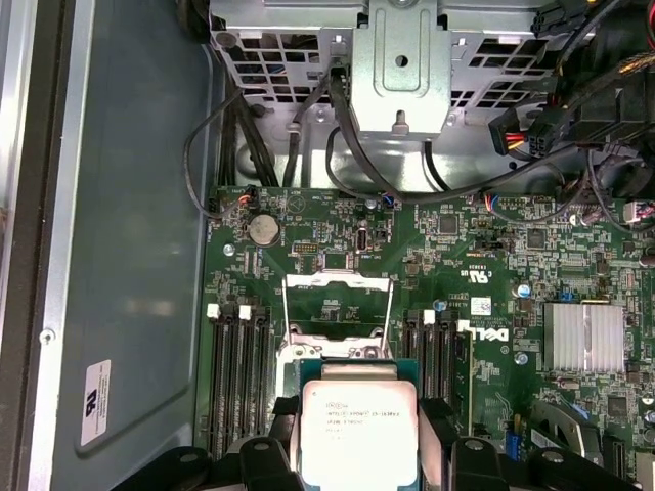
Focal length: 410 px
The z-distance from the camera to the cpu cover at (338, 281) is 0.270 meters.
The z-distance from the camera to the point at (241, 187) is 0.277 meters.
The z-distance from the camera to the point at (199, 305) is 0.269 meters.
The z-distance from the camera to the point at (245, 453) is 0.101 meters.
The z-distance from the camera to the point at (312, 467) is 0.143 meters.
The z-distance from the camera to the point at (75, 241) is 0.128 meters.
